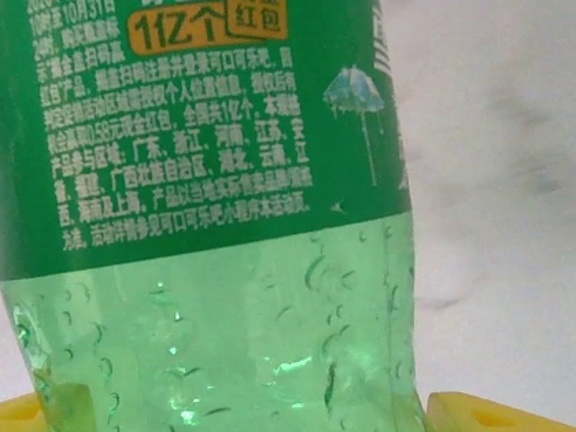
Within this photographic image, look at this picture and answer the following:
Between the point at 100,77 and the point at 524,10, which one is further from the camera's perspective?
the point at 524,10

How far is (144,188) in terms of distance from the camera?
6.4 cm

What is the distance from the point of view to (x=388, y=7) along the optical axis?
0.173 meters

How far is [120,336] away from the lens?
65mm

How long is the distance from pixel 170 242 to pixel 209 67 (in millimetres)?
21

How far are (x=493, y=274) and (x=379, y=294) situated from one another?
0.321 feet

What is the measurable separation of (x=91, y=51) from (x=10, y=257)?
30mm

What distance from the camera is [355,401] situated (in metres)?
0.071

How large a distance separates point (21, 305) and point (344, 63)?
0.054 meters

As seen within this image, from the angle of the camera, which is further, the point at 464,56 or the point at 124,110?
the point at 464,56

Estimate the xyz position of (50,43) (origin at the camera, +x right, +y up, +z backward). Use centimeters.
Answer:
(-2.9, 2.1, -6.3)

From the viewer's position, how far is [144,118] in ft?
0.207

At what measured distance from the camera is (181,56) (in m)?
0.063

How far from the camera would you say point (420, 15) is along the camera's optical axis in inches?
6.62

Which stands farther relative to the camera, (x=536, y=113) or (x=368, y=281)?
(x=536, y=113)

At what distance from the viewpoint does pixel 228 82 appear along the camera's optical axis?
64 millimetres

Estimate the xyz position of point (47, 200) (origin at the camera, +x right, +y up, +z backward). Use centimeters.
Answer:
(-3.0, 0.2, -6.6)

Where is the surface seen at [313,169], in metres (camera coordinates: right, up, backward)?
(0.003, 0.006, -0.068)

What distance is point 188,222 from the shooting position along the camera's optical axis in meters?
0.064

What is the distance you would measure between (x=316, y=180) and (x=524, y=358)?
0.118 m

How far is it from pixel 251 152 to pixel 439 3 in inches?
4.92
